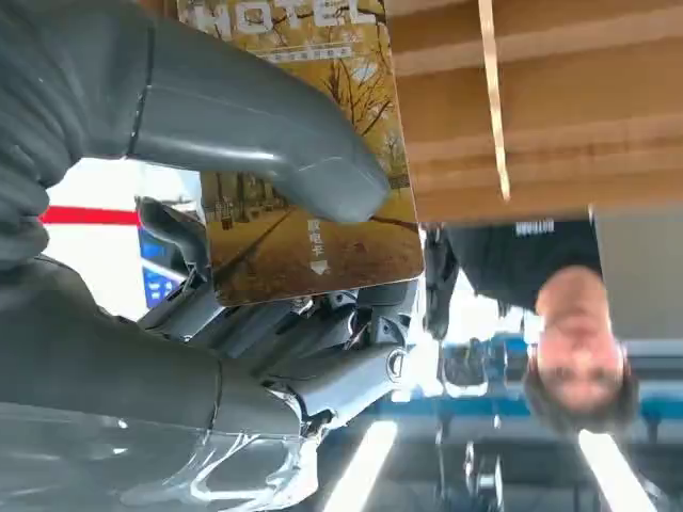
| the point at [632, 181] camera distance | 21 centimetres |
| estimated depth of the point at [473, 213] | 24 centimetres |
| distance from camera to the point at [665, 129] | 18 centimetres |
